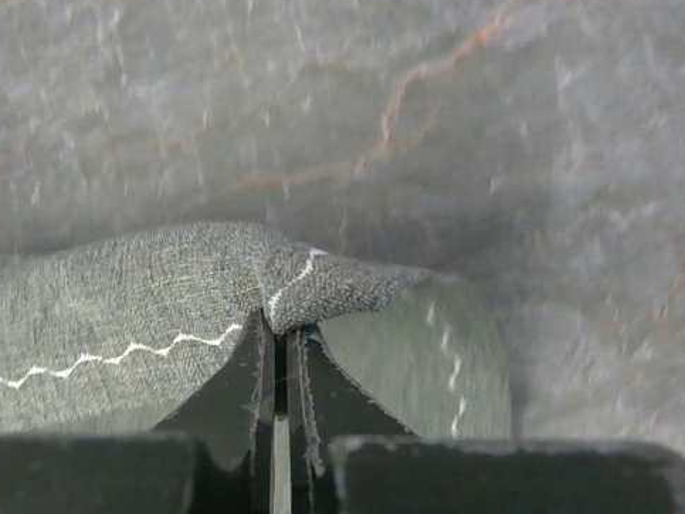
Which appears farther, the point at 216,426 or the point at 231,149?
the point at 231,149

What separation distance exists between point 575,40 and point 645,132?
0.160 feet

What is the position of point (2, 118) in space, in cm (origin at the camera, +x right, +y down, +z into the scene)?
(-19.2, -7.8, 33.0)

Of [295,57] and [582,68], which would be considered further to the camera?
[295,57]

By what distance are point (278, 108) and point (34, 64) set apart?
5.95 inches

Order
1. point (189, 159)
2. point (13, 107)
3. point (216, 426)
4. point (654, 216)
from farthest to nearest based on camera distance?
point (13, 107)
point (189, 159)
point (654, 216)
point (216, 426)

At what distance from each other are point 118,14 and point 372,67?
0.146m

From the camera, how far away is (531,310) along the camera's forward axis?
0.838ft

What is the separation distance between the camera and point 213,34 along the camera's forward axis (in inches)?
12.01

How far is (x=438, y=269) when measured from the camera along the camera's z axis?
266mm

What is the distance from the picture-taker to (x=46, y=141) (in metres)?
0.320

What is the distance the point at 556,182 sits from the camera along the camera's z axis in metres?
0.260

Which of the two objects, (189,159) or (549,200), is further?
(189,159)

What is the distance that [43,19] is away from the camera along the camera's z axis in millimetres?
332

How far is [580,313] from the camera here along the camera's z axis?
0.825 feet

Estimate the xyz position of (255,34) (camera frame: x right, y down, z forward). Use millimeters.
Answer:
(-43, -110, 300)

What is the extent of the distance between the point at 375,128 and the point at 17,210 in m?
0.198

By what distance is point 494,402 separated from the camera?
0.247 metres

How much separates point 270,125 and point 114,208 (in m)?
0.091

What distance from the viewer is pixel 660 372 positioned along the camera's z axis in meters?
0.243

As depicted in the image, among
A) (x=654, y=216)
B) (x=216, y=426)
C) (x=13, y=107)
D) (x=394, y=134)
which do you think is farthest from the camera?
(x=13, y=107)

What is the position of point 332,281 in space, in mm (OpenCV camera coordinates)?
(-3, 6, 144)

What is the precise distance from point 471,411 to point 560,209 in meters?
0.090
